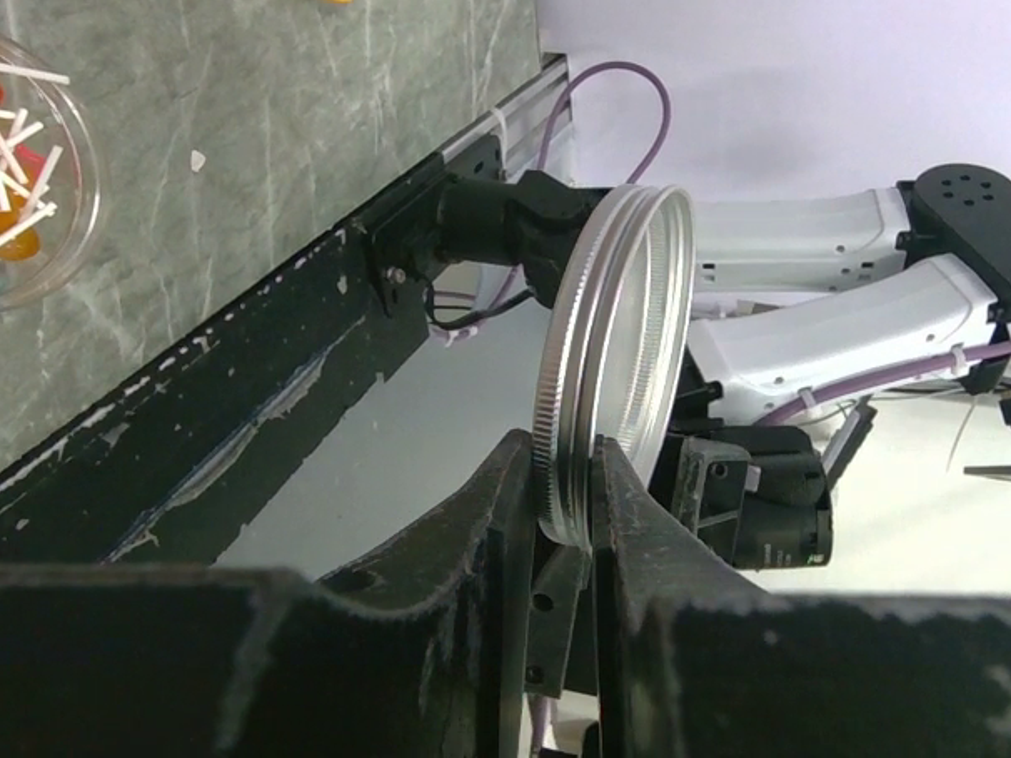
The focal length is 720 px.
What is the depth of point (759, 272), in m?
0.482
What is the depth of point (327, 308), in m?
0.453
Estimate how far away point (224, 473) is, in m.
0.385
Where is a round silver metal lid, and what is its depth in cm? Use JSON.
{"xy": [599, 366], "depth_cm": 14.4}
